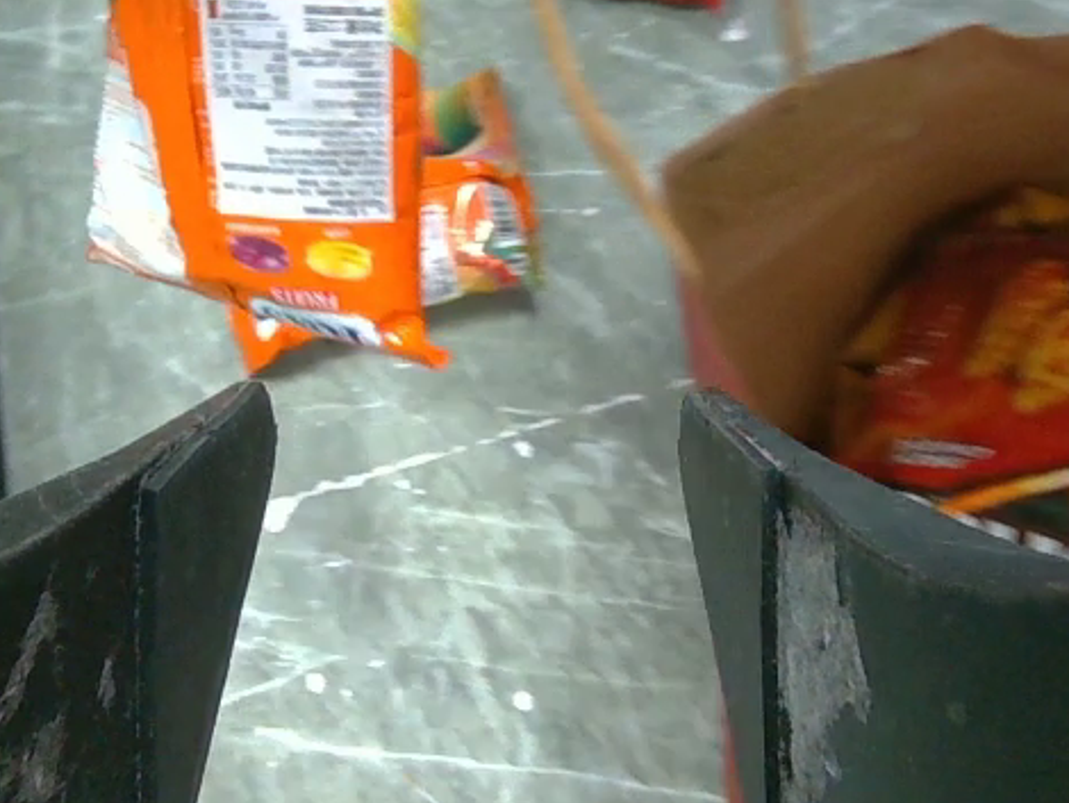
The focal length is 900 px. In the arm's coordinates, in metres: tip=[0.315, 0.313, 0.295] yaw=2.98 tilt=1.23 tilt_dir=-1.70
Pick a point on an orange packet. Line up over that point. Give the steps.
Orange packet: at (476, 208)
Spot straight below the gripper: (556, 540)
Error right in the image ≈ -0.036 m
Error up in the image ≈ 0.155 m
Image right, in the arm's axes = (cos(yaw), sin(yaw)) = (cos(2.98), sin(2.98)) = (-0.987, 0.161)
Image up, in the arm's axes = (-sin(yaw), cos(yaw)) = (-0.161, -0.987)
Move = error right × image right + error up × image up = -0.036 × (-0.987, 0.161) + 0.155 × (-0.161, -0.987) = (0.011, -0.159) m
Target = tip + move = (0.315, 0.313) + (0.011, -0.159) = (0.326, 0.154) m
Distance to move = √(0.011² + (-0.159)²) = 0.159 m
Lined up before the move (within 0.02 m)? 0.159 ≥ 0.02, so no
